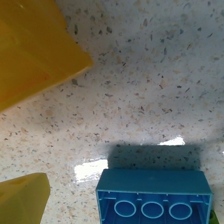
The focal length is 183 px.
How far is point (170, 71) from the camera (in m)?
0.100
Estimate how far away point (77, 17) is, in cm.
9.5
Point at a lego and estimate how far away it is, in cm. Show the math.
Position in the image: (154, 191)
Endpoints: (96, 196), (212, 196)
Size in pixels = 212 - 96 = 116 px
Physical size: about 6.3 cm
Distance = focal length * physical size / size in pixels = 183 * 6.3 / 116 = 9.9 cm
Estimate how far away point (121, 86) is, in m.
0.105
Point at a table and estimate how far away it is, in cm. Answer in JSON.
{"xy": [170, 70], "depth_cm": 9.9}
